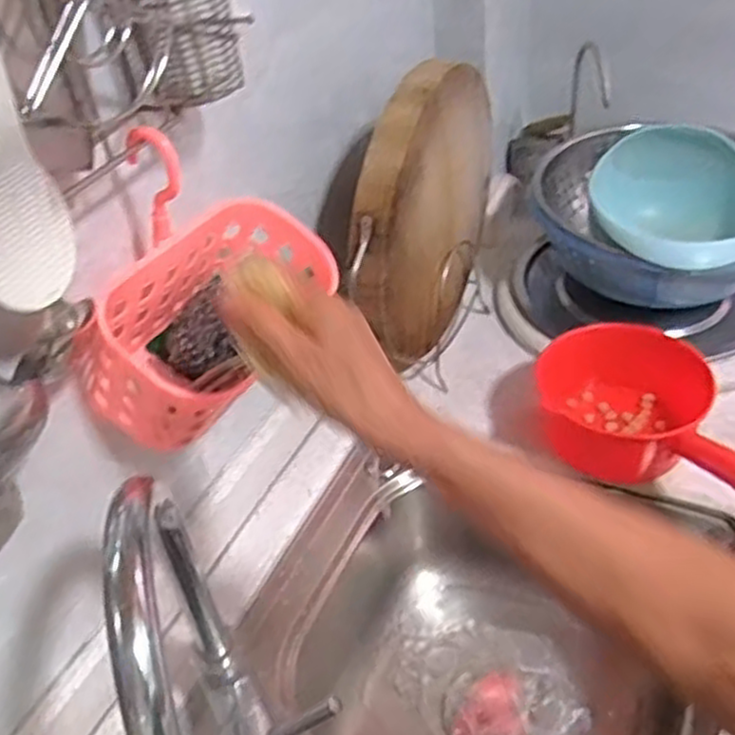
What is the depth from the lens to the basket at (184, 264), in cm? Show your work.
Edges: (271, 202), (124, 435)
True span across the line of sight: about 19.9 cm
Span in the image = sqrt((271 - 124)^2 + (435 - 202)^2) = 275 px
Focal length: about 760 px
Distance = focal length * true span / span in the image = 760 * 19.9 / 275 = 55.0 cm
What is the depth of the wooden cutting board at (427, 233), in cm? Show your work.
Edges: (456, 62), (398, 369)
True span across the line of sight: about 34.7 cm
Span in the image = sqrt((456 - 398)^2 + (369 - 62)^2) = 312 px
Distance = focal length * true span / span in the image = 760 * 34.7 / 312 = 84.5 cm
